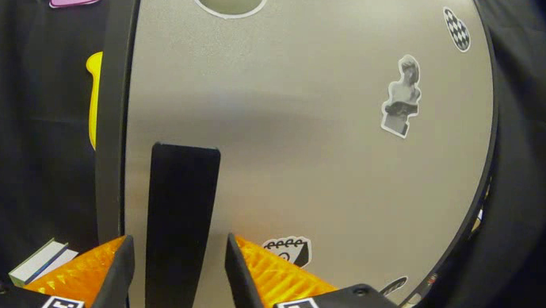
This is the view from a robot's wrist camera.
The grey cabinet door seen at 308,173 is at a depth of 15.9 centimeters.
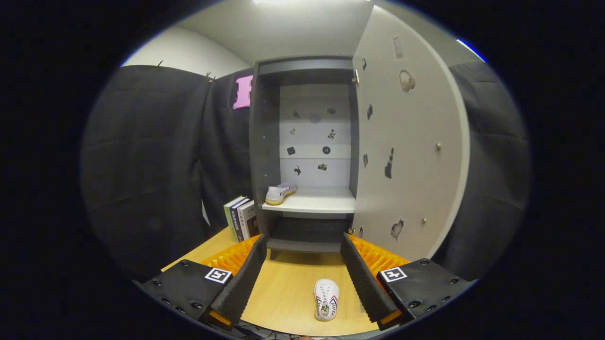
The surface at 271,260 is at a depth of 37.3 centimeters.
